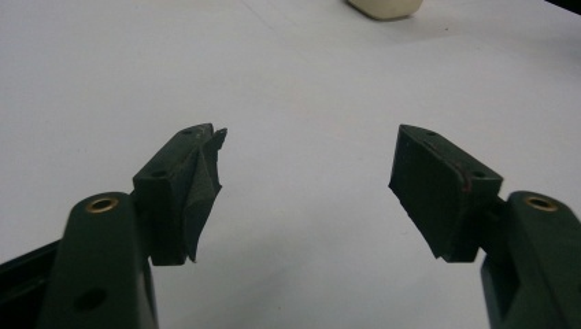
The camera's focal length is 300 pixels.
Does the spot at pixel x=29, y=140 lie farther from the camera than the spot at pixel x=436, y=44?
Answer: no
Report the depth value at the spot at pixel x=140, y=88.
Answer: 20 cm or so.
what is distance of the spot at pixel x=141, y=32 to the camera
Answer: Somewhere near 25 cm.
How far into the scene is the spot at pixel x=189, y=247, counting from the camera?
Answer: Its depth is about 8 cm.
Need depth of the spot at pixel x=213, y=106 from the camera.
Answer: Estimated at 20 cm.
